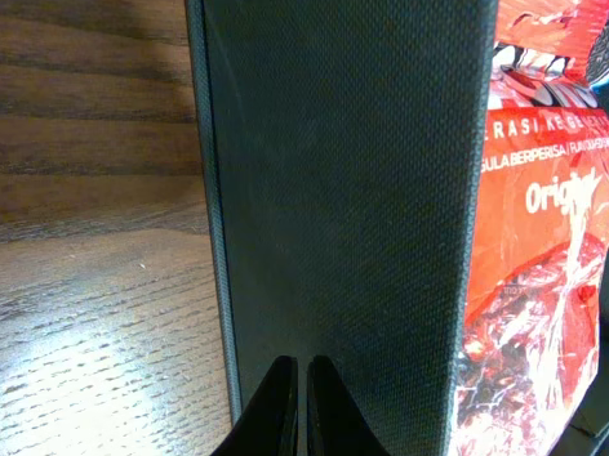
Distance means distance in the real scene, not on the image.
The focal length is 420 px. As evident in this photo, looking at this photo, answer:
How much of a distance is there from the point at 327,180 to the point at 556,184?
0.186 ft

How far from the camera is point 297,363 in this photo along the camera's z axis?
102mm

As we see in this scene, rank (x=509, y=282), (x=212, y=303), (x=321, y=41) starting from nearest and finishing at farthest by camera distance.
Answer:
1. (x=321, y=41)
2. (x=509, y=282)
3. (x=212, y=303)

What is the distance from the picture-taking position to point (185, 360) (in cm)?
12.8

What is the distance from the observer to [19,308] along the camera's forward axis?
9.6 cm

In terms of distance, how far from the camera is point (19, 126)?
8.8cm

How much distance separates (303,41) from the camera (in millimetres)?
74

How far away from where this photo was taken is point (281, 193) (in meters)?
0.09

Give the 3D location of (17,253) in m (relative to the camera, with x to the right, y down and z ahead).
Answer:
(-0.065, 0.006, 0.093)

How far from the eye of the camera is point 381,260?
0.240 feet

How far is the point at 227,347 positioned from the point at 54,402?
49 mm

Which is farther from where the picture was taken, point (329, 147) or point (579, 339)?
point (579, 339)

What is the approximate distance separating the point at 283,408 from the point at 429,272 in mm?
33

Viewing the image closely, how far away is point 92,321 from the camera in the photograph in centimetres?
10.7

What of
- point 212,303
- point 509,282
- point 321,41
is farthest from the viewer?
point 212,303

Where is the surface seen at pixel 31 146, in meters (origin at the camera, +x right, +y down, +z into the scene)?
(-0.059, -0.018, 0.090)

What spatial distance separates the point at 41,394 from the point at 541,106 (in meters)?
0.14

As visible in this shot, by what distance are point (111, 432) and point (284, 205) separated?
0.282 ft

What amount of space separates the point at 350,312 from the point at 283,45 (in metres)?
0.05

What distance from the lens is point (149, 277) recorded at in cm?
11.4

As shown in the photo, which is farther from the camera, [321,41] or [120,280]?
[120,280]

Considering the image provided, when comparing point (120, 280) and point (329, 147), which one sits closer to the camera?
point (329, 147)

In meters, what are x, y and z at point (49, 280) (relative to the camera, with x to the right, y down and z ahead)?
(-0.061, 0.012, 0.099)
